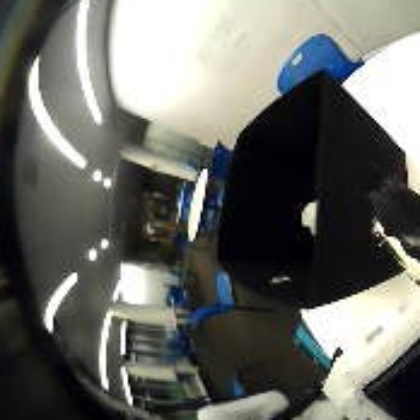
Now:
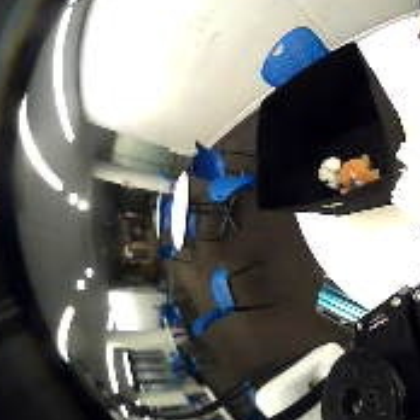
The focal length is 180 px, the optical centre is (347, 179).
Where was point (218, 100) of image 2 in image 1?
[245, 101]
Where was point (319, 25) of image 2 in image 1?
[346, 31]
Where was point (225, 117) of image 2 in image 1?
[252, 117]
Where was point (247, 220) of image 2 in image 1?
hidden
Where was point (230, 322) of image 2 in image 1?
[229, 318]
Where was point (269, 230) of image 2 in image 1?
hidden
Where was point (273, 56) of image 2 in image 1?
[292, 65]
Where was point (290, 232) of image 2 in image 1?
hidden
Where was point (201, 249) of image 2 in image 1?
[216, 241]
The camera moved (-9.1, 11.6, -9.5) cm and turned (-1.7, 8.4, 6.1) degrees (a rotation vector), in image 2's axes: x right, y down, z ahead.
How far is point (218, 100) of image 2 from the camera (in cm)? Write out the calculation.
In image 1: (245, 101)
Lens distortion: too large to triangulate
Depth ≈ 221.9 cm
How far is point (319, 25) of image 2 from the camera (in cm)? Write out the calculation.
In image 1: (346, 31)
Lens distortion: too large to triangulate
Depth ≈ 148.3 cm
